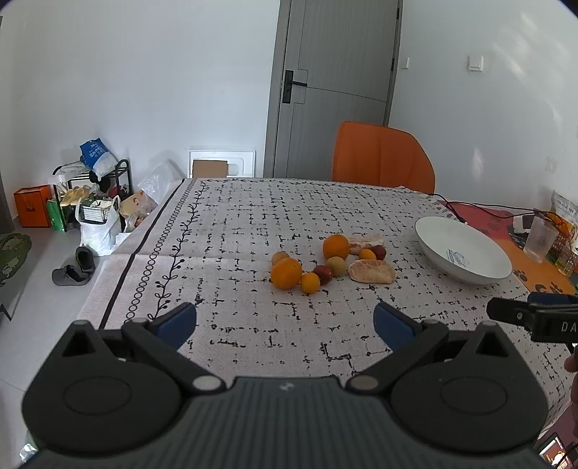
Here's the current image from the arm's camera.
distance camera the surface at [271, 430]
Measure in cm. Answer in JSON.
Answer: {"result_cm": 4.4}
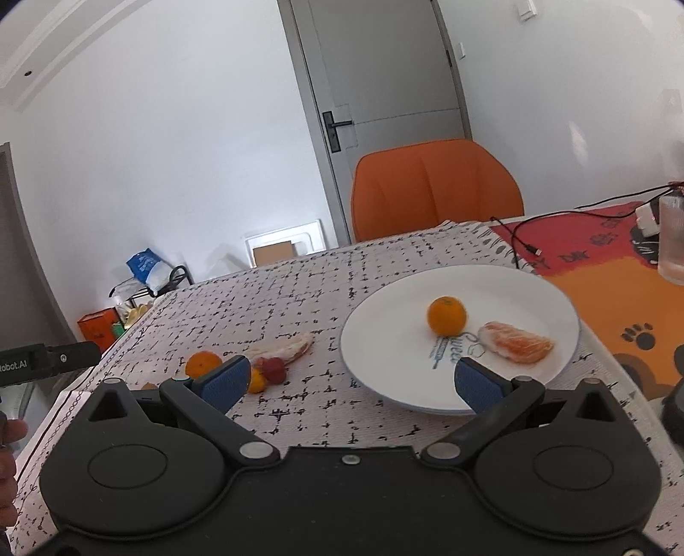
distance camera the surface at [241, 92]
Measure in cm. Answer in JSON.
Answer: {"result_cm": 146.7}
